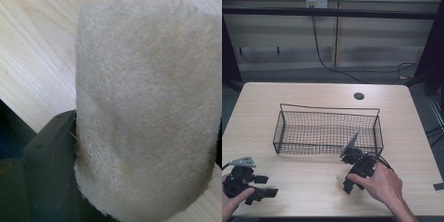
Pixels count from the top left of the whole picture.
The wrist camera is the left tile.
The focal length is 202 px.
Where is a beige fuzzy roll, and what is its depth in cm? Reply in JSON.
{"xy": [148, 115], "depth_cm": 6.7}
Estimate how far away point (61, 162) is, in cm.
7.5
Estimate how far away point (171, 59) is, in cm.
6.2
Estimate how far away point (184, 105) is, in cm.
6.7
